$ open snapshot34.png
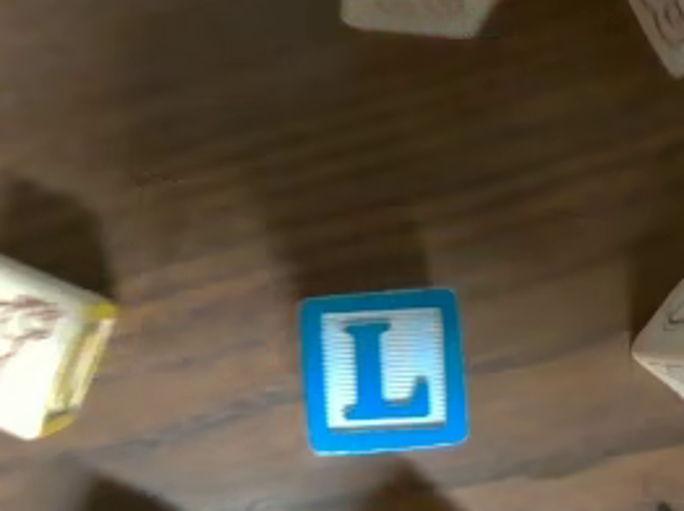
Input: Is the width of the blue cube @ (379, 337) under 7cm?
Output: yes
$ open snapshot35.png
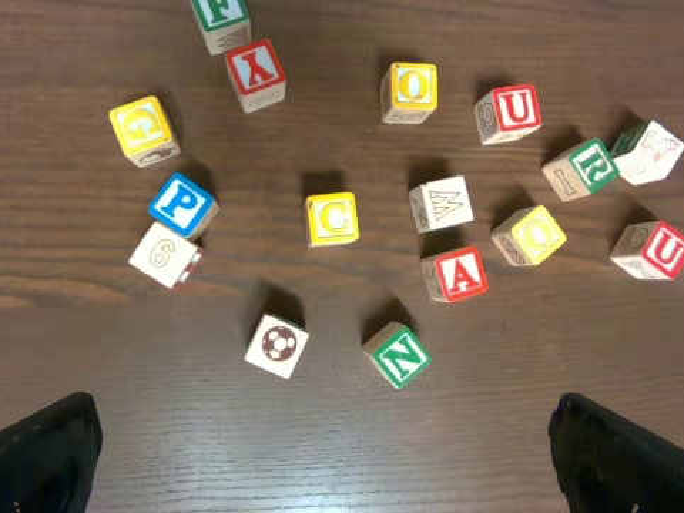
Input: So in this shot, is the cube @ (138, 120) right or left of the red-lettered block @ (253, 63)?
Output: left
